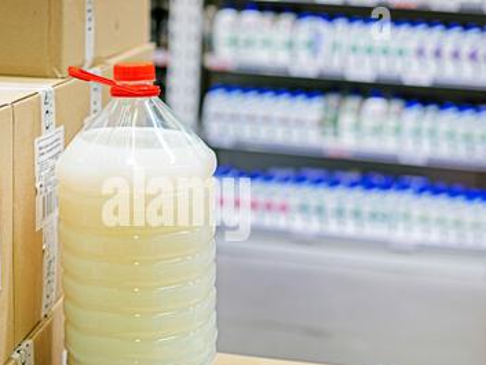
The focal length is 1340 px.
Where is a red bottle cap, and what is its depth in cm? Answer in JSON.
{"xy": [134, 72], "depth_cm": 133.7}
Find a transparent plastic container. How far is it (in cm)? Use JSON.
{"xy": [138, 249], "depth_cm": 133.5}
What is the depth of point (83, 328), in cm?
137.6
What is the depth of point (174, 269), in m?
1.365
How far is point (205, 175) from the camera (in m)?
1.378
